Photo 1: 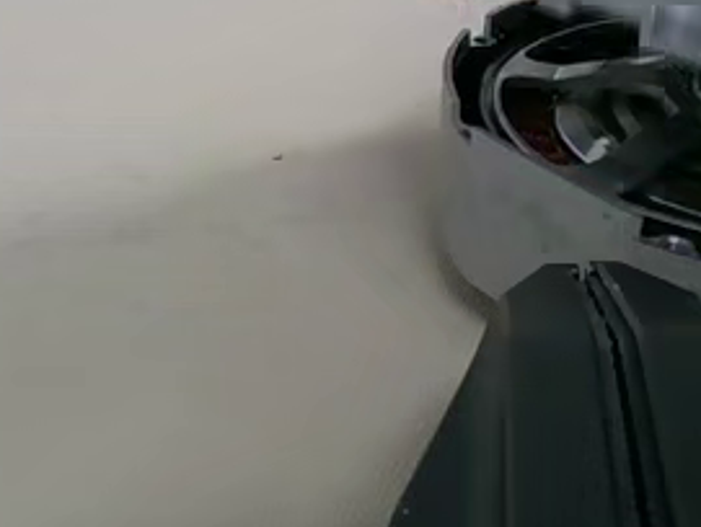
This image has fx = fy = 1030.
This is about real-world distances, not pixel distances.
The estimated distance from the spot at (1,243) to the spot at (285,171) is 4.7 cm.
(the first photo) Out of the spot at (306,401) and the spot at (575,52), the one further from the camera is the spot at (575,52).
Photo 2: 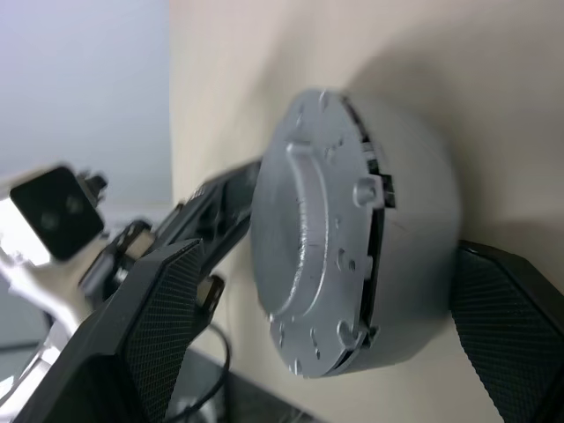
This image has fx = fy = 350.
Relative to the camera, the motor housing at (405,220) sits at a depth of 7.6 cm.
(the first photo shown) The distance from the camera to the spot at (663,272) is 12.0 cm.
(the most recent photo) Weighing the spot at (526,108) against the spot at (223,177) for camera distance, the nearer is the spot at (526,108).
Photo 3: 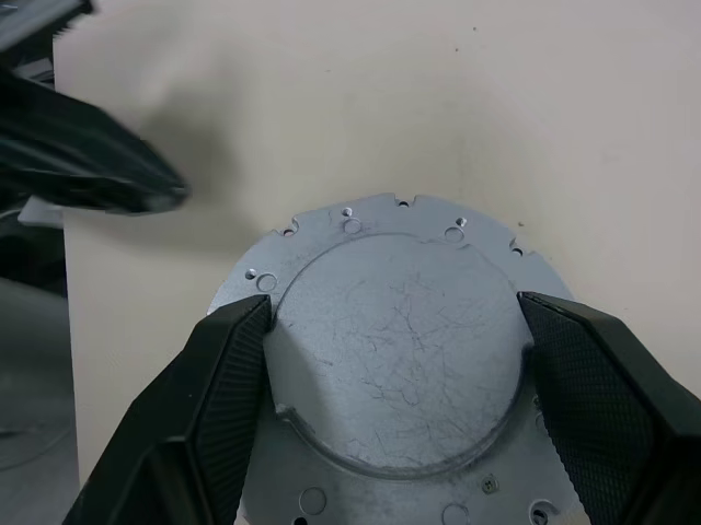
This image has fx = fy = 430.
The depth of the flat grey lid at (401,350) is 9.1 cm.
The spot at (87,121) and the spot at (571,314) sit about 13.5 cm from each other.
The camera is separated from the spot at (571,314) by 7.8 cm.
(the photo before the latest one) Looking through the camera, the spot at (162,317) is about 7.0 cm away.
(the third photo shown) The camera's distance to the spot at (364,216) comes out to 11.0 cm.
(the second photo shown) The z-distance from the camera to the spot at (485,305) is 7.5 cm.
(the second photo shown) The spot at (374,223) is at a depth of 7.5 cm.
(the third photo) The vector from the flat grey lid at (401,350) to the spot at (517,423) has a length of 2.7 cm.
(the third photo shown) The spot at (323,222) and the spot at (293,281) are 1.9 cm apart.
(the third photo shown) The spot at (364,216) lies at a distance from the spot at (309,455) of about 5.8 cm.
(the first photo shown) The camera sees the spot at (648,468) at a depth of 6.4 cm.
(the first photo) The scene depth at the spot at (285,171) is 18.2 cm.
